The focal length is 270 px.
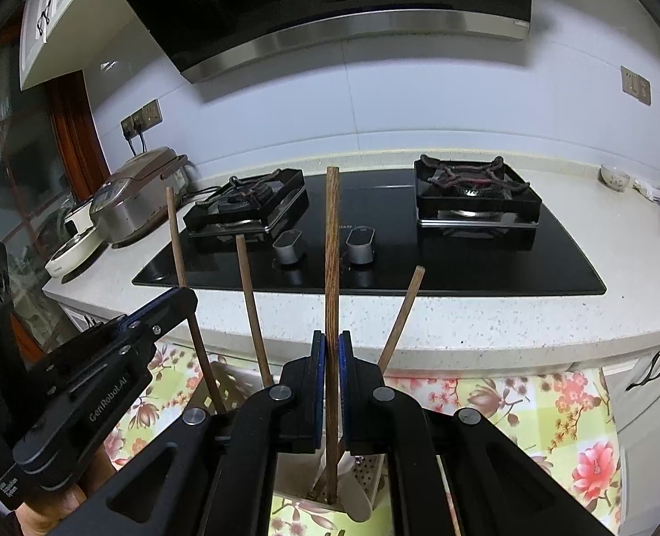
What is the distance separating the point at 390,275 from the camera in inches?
13.11

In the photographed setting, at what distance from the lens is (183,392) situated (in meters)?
0.349

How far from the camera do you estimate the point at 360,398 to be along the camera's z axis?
0.265 ft

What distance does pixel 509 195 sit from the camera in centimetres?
35.7

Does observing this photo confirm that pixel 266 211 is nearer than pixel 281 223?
Yes

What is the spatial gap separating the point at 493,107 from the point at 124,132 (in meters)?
1.331

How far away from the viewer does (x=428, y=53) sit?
1.646 feet

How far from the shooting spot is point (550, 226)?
13.65 inches

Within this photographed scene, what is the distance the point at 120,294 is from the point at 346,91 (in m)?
0.727

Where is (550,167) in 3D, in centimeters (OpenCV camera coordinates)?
(63.9, -29.5, 56.1)

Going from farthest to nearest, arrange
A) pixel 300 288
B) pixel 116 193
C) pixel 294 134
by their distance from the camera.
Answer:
pixel 294 134
pixel 116 193
pixel 300 288

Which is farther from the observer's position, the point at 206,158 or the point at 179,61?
the point at 206,158

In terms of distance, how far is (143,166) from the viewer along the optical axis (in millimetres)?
612

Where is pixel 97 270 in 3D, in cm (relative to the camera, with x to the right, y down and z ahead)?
(-66.2, 0.3, 57.2)

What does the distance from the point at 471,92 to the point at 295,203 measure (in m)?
0.547

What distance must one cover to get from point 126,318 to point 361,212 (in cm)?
41.6

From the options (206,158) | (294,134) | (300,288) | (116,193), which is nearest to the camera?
(300,288)

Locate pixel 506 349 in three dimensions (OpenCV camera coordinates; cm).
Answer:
(17.2, 7.9, 21.8)

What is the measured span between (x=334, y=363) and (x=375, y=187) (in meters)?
0.512

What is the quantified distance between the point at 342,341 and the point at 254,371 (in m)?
0.120

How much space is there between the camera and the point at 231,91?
0.673 m

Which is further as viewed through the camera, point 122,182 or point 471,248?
point 122,182

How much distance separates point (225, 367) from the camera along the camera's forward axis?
0.206 m
